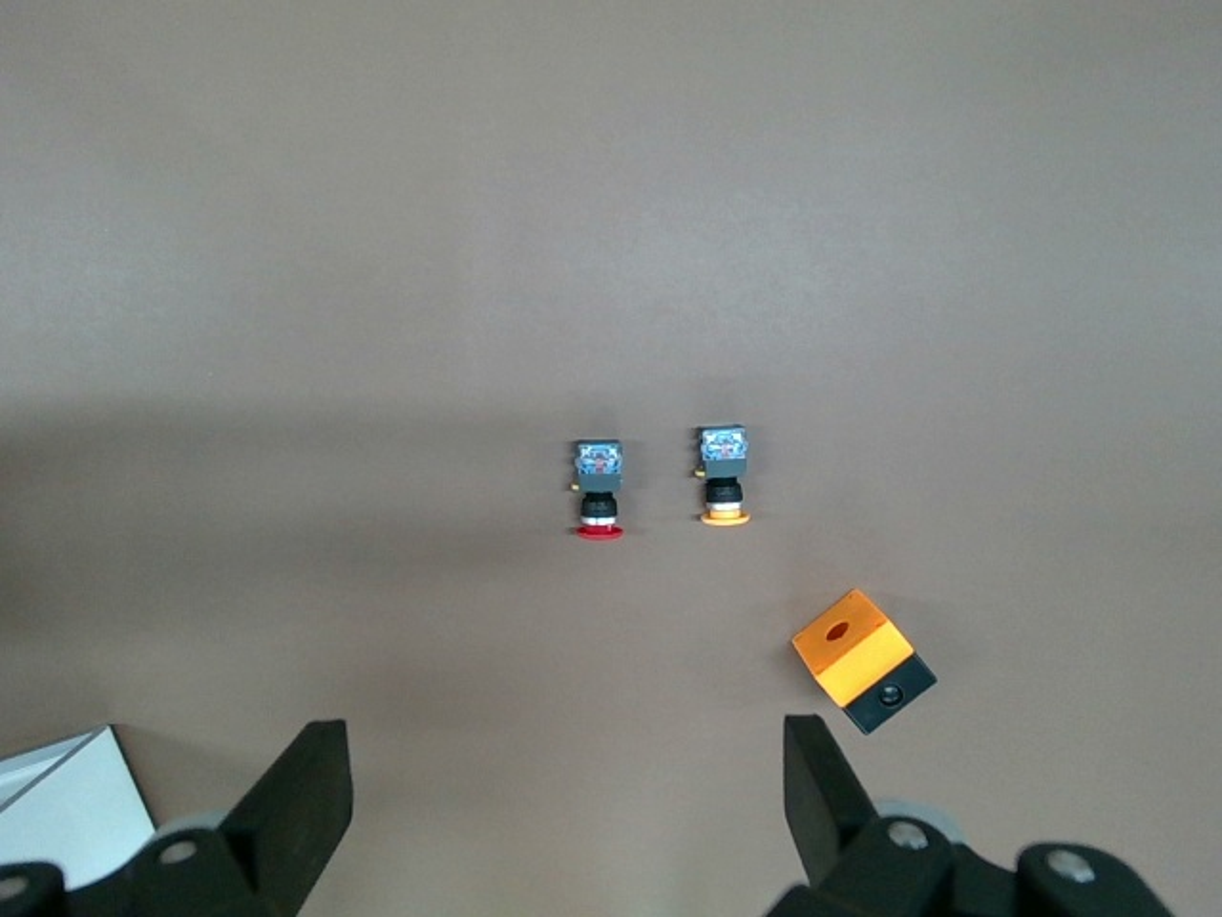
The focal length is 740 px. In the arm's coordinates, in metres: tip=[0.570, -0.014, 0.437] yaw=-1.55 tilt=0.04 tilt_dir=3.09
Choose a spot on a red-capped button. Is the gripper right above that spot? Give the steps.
Red-capped button: pixel (602, 488)
Where the gripper would land: (597, 458)
Error right in the image ~ 0.004 m
Error up in the image ~ -0.023 m
Image right, in the arm's axes = (cos(yaw), sin(yaw)) = (cos(-1.55), sin(-1.55)) = (0.021, -1.000)
Image up, in the arm's axes = (-sin(yaw), cos(yaw)) = (1.000, 0.021)
Move = error right * image right + error up * image up = 0.004 * (0.021, -1.000) + (-0.023) * (1.000, 0.021) = (-0.023, -0.004) m
New position = tip + move = (0.570, -0.014) + (-0.023, -0.004) = (0.547, -0.018) m
Length of the move = sqrt((-0.023)**2 + (-0.004)**2) = 0.023 m
Lined up (within 0.02 m)? 0.023 >= 0.02, so no
